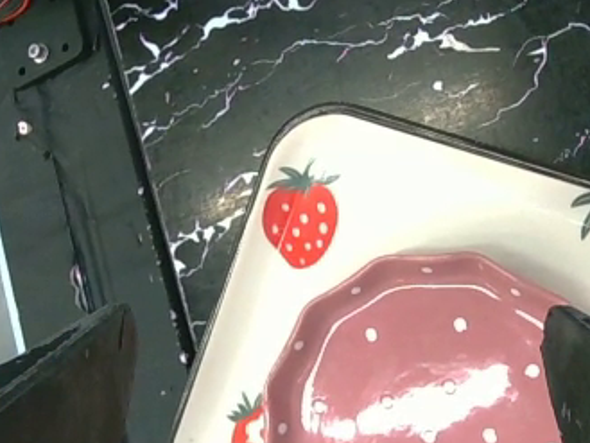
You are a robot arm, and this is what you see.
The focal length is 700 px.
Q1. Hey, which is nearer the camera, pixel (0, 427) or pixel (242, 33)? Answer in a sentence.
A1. Of pixel (0, 427) and pixel (242, 33), nearest the camera position is pixel (0, 427).

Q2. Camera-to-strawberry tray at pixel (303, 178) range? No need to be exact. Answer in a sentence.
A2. Along the camera's viewing axis, the strawberry tray at pixel (303, 178) is 42 cm out.

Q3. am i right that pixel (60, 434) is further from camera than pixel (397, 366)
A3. No

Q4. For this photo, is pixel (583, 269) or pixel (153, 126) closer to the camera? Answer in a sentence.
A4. Of the two, pixel (583, 269) and pixel (153, 126), the one nearest the camera is pixel (583, 269).

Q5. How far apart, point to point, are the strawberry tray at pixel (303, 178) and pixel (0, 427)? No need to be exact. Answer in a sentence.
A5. The direct distance between the strawberry tray at pixel (303, 178) and pixel (0, 427) works out to 34 cm.

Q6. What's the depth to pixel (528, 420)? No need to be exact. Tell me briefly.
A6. The camera is separated from pixel (528, 420) by 35 cm.

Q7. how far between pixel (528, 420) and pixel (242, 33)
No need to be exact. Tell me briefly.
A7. The Euclidean distance from pixel (528, 420) to pixel (242, 33) measures 29 cm.

